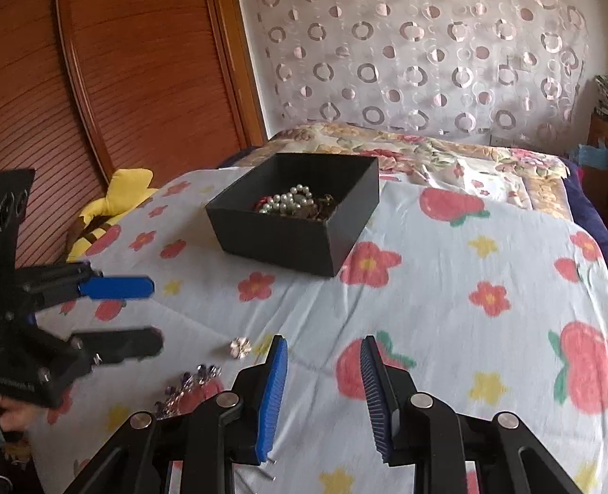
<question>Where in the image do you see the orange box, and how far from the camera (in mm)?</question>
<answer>No orange box in view, so I can't say.</answer>
<question>Locate a black open box and estimate the distance from the camera (mm).</question>
<answer>296,233, 224 millimeters</answer>
<question>At which pixel can you see a yellow plush toy, and how far away, in mm?</question>
<answer>107,209, 653 millimeters</answer>
<question>Depth estimate for the small silver flower ornament, please. Use mm. Reply in plain English.</question>
<answer>The small silver flower ornament sits about 201 millimeters away.</answer>
